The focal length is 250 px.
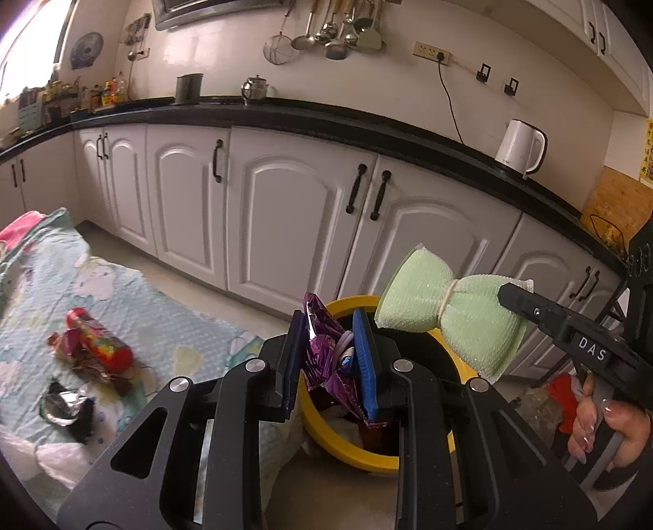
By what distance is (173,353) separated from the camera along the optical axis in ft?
0.650

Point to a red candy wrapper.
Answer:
(94, 351)

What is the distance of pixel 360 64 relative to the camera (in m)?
0.840

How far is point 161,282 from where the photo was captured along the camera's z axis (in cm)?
96.5

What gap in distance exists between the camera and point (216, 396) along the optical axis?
0.220 feet

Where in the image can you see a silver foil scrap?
(61, 408)

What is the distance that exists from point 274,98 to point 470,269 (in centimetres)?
110.1

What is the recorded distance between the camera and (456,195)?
20.51 inches

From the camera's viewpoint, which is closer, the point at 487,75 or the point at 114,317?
the point at 114,317

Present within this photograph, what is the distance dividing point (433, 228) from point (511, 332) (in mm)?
471

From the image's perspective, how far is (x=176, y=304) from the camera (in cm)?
25.0

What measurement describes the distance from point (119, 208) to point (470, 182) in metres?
1.381

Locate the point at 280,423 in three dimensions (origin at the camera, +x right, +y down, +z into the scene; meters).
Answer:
(-0.039, 0.140, 0.178)

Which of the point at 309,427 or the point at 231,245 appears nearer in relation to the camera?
the point at 309,427

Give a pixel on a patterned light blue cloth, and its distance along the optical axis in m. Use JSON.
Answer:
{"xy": [172, 326], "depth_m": 0.221}

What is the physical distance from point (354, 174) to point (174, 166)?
0.592 meters

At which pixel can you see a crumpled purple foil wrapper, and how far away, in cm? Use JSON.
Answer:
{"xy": [327, 359], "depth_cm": 10.4}

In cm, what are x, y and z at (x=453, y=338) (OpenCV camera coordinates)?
(9.9, 6.2, 17.2)

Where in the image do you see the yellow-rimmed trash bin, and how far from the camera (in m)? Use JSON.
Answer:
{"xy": [359, 453], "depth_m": 0.195}

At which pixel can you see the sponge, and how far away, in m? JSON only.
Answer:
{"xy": [445, 318], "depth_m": 0.181}

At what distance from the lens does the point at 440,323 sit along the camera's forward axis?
0.188m

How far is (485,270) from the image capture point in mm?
591

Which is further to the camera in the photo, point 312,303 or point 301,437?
point 301,437
